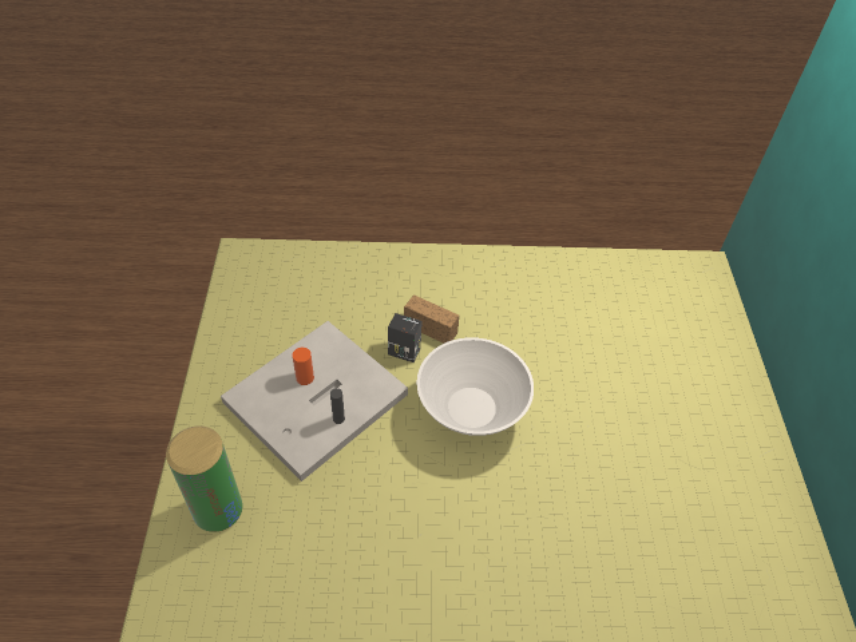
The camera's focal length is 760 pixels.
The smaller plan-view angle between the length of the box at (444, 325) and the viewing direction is 63°.
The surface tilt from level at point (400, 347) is 90°.
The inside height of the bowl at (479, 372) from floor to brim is 5.0 cm.
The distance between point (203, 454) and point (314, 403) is 21.0 cm.
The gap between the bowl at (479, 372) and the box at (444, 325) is 4.0 cm.
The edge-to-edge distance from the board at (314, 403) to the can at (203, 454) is 6.0 cm.
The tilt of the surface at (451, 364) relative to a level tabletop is 54°.
